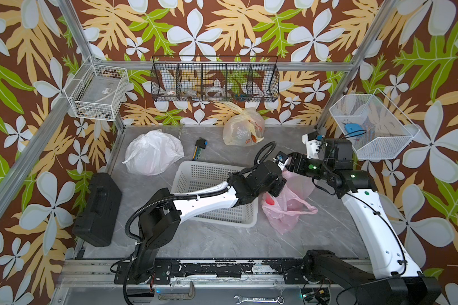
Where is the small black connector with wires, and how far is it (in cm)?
(200, 144), 112.4 cm
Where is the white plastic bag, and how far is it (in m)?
(163, 150), 0.966 m
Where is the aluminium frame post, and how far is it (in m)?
(341, 91), 1.048 m
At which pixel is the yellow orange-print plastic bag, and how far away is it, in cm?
(245, 129), 106.8 cm
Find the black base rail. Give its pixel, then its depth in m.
(293, 270), 0.747 m
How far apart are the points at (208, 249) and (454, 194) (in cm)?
76.2
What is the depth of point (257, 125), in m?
1.111
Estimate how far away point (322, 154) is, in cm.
111.4
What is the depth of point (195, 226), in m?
0.863
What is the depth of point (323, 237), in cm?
84.2
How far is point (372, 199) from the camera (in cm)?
47.6
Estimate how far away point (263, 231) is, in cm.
85.2
